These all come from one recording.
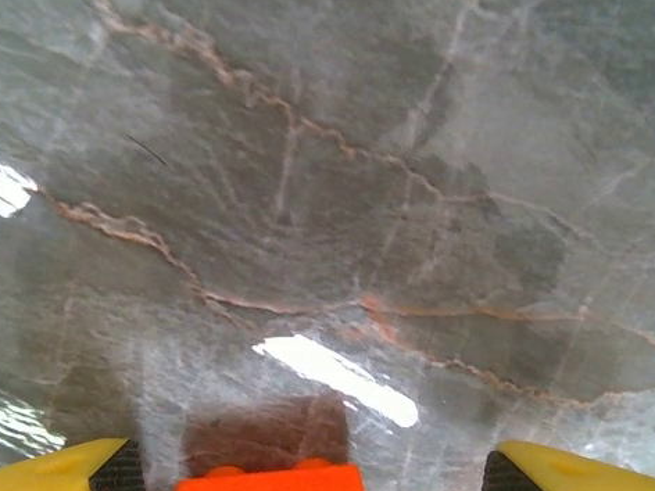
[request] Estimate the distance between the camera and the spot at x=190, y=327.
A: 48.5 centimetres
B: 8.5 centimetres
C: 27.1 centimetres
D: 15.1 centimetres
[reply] B
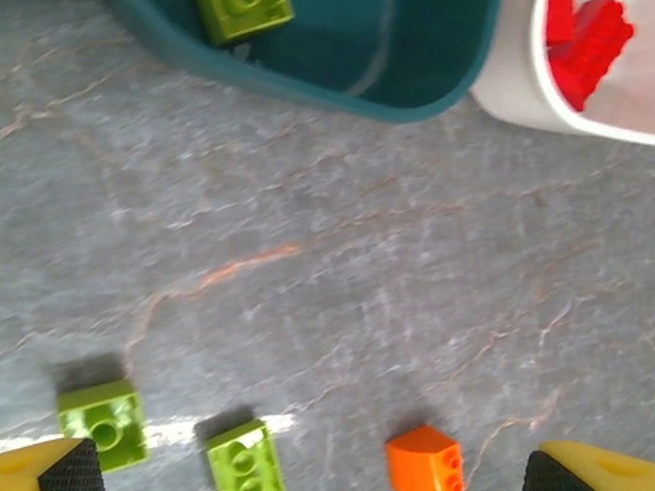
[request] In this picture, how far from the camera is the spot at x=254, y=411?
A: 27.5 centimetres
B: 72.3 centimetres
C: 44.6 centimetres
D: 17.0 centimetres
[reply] A
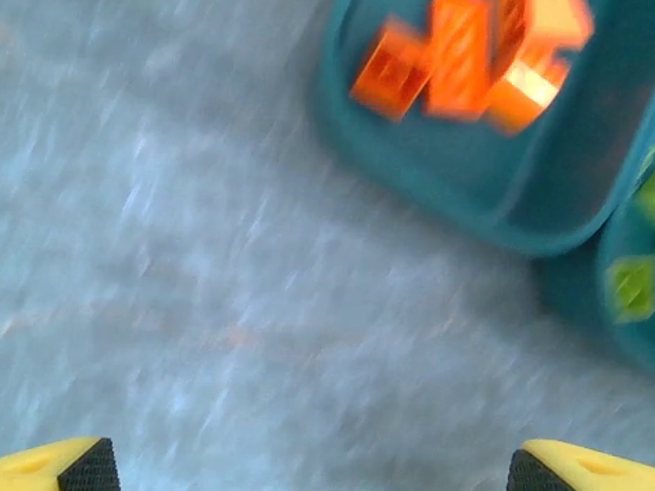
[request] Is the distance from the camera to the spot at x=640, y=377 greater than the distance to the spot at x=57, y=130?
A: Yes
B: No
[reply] A
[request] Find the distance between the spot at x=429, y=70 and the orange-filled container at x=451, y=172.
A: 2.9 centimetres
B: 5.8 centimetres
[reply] B
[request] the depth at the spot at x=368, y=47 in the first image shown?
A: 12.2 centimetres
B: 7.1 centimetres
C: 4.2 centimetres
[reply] B
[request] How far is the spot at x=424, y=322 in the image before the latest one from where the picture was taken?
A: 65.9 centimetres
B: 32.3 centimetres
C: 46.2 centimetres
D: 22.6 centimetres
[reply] B
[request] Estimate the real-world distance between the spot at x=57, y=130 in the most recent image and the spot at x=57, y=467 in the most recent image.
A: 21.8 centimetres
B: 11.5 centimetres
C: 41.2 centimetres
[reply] A
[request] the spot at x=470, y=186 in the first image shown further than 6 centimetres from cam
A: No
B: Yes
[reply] B
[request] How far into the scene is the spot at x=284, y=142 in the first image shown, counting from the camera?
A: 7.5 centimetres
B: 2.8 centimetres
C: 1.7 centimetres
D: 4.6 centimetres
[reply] A
